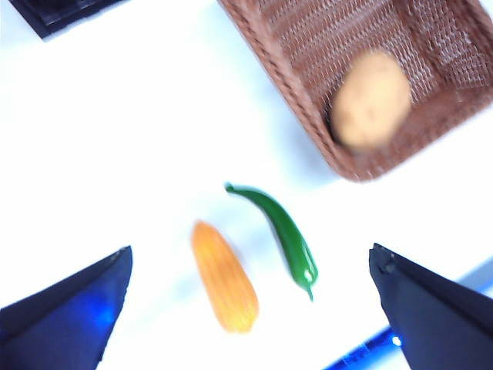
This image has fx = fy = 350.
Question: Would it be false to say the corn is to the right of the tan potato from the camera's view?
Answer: Yes.

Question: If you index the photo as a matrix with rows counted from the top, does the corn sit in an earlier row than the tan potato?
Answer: No.

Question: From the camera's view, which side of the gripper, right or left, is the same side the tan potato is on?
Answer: Right.

